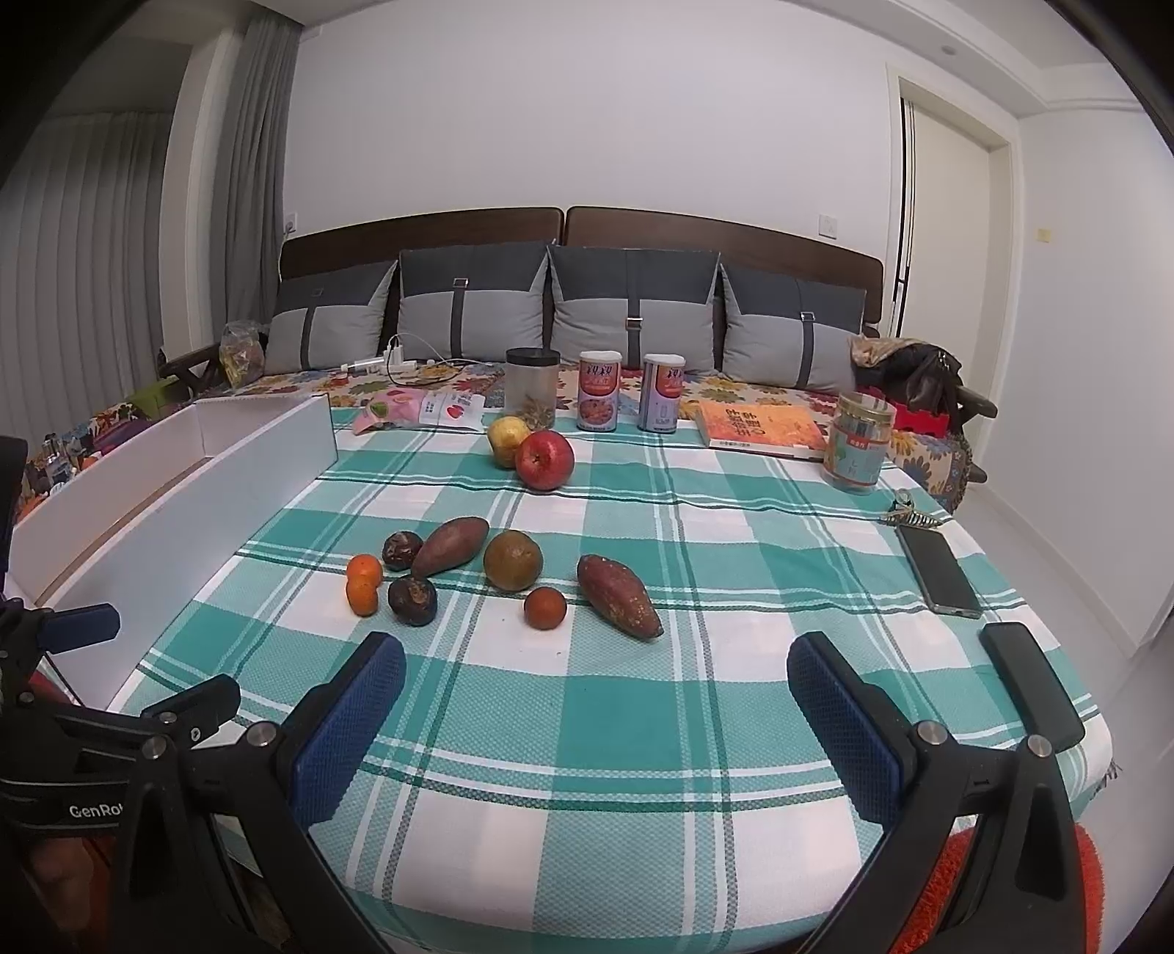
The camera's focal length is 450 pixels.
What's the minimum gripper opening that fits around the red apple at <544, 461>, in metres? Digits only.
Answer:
0.067
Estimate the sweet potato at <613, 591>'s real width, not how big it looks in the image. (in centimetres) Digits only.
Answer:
3.9
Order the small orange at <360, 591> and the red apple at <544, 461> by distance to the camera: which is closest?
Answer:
small orange
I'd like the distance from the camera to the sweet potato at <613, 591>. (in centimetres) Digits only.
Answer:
33.1
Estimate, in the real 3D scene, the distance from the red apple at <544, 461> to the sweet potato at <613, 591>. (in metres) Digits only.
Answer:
0.215
